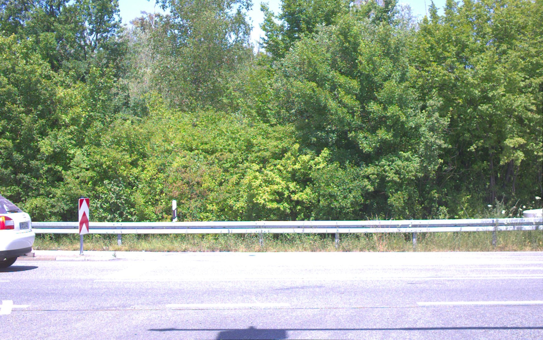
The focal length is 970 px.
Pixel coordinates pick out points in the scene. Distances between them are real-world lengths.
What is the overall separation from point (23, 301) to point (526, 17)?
1991cm

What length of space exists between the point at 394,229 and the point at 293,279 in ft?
33.6

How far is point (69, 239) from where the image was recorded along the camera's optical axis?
54.3 feet

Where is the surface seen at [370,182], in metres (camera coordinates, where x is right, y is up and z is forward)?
(2.78, -0.44, 26.64)

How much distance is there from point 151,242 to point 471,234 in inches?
331

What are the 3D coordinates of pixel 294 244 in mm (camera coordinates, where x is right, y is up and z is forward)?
(647, -1996, 24941)

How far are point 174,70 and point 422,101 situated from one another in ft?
44.7

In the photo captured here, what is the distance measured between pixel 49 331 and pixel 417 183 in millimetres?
20165

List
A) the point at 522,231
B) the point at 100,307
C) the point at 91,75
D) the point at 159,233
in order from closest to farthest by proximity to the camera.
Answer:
1. the point at 100,307
2. the point at 522,231
3. the point at 159,233
4. the point at 91,75

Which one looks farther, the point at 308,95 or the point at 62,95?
the point at 62,95

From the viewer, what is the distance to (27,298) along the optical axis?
12.3 metres

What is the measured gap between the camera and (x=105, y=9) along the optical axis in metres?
32.9

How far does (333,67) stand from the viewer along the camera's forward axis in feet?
88.6

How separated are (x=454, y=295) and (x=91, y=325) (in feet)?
16.7

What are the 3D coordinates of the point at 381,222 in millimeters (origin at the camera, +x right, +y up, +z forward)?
(2850, -1418, 24726)

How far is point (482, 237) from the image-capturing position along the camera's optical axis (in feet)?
81.3

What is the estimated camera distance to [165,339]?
29.3 ft

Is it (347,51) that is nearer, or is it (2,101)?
(347,51)

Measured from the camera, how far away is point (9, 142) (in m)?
28.9

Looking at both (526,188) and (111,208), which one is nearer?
(111,208)

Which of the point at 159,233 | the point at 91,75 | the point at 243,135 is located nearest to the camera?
the point at 159,233

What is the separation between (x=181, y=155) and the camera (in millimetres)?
29924

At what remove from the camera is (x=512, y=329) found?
9.37 m
